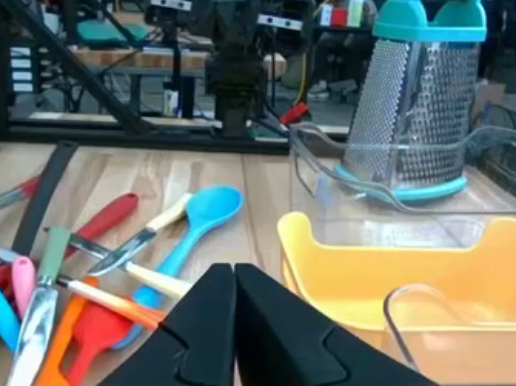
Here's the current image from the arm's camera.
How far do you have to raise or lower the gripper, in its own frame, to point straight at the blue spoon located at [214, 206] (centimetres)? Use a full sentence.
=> For the arm to point straight at the blue spoon located at [214, 206], its up/down shift in the end effector's frame is 13 centimetres down.
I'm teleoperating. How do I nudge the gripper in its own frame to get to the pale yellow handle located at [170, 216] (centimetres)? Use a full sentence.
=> In the end effector's own frame, reaching the pale yellow handle located at [170, 216] takes a move of 4 centimetres left, 13 centimetres down and 38 centimetres forward.
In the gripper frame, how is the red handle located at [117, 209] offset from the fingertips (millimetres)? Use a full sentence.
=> The TCP reaches the red handle located at [117, 209] after a tool-frame translation of 95 millimetres left, 134 millimetres down and 404 millimetres forward.
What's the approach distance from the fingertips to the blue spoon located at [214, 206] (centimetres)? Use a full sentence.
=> The remaining forward travel before the fingers are even with the blue spoon located at [214, 206] is 40 centimetres.
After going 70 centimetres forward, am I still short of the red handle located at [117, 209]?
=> No
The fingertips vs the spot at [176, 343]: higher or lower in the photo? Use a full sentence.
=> The fingertips are higher in the photo.
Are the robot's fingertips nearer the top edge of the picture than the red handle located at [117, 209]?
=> No.
